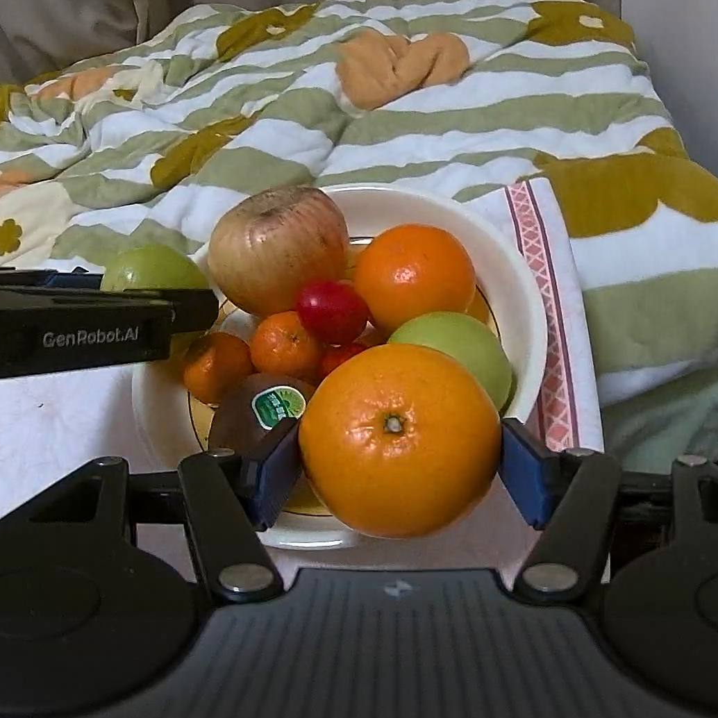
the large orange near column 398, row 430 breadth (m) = 0.048
